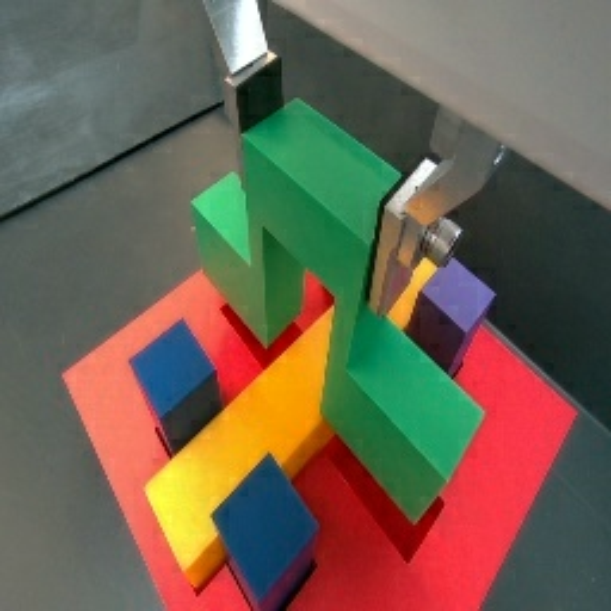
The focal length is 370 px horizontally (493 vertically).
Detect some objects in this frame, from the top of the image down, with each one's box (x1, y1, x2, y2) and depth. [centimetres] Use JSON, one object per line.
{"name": "purple block", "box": [406, 260, 494, 375], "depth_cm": 19.6}
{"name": "yellow block", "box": [389, 260, 437, 329], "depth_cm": 22.9}
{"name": "red board", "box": [64, 274, 575, 611], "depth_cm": 22.5}
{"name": "yellow block", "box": [146, 310, 332, 587], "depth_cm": 19.4}
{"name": "blue block", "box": [131, 320, 222, 453], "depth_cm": 17.2}
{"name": "blue block", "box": [212, 453, 317, 611], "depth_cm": 14.1}

